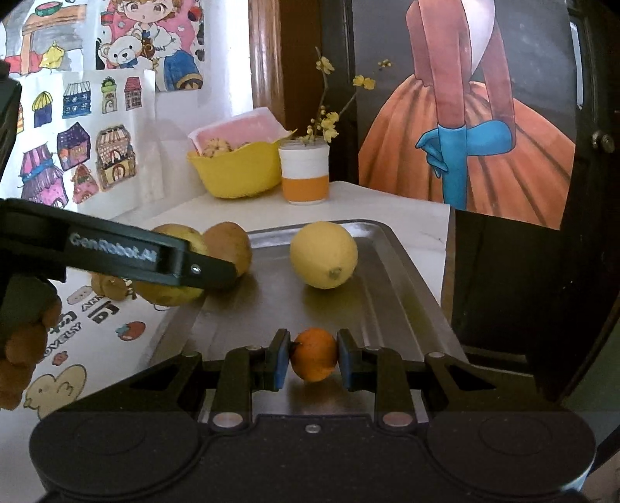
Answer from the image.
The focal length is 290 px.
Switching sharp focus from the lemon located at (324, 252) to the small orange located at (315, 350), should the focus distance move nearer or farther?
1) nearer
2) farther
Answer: 1
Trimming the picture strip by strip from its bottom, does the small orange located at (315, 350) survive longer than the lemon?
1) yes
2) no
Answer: 2
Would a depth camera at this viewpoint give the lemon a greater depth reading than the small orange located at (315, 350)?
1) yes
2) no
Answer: 1
